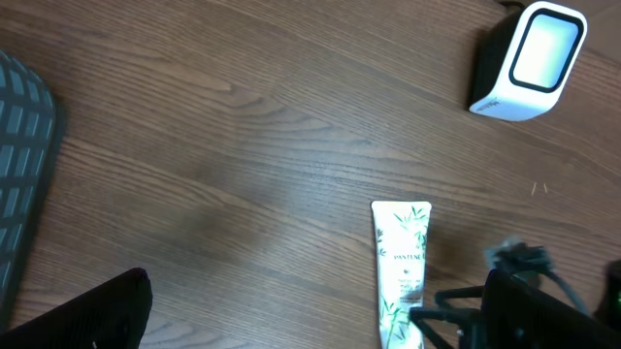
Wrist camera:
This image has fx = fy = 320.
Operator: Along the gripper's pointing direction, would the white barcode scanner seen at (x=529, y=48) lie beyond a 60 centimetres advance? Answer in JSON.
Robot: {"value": false}
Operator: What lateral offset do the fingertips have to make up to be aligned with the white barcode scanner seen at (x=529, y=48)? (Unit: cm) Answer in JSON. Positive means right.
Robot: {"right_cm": 25.1}
